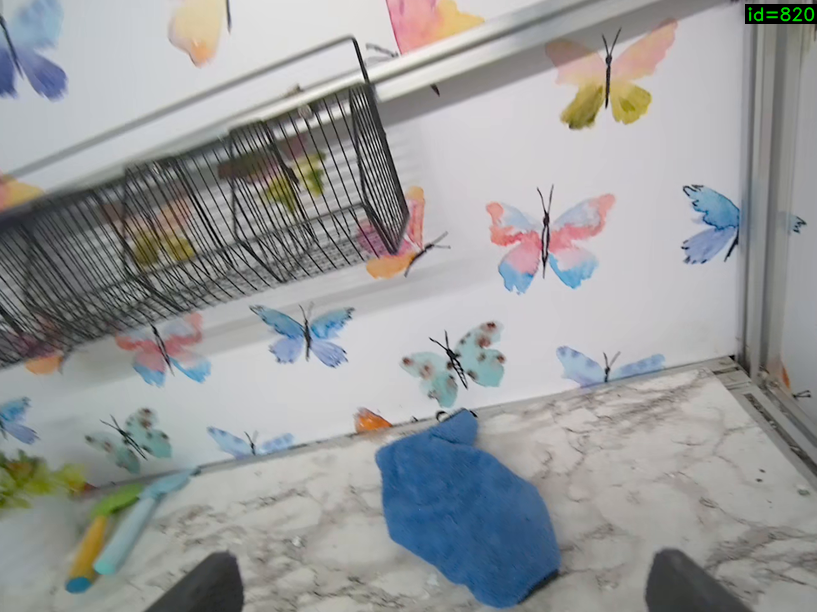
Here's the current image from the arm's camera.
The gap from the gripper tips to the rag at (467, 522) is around 34.0 cm.
